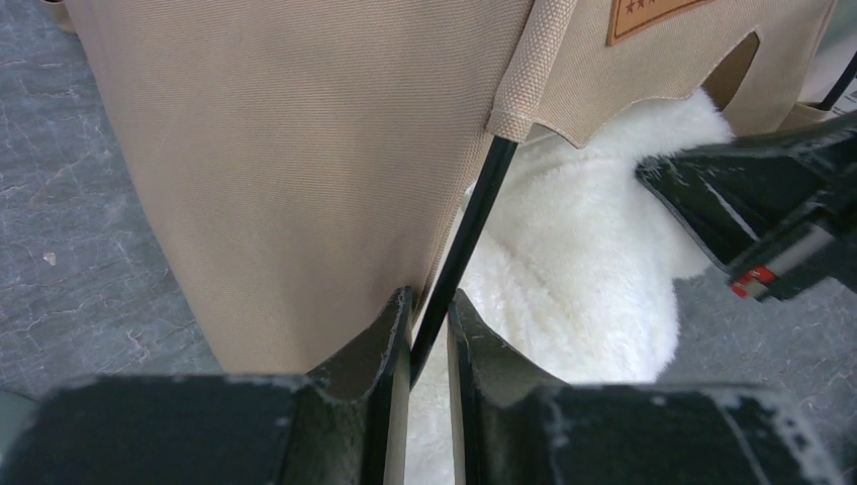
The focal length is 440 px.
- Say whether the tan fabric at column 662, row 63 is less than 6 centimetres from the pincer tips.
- no
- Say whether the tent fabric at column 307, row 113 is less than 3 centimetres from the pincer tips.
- no
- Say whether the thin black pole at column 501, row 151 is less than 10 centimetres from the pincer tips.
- yes
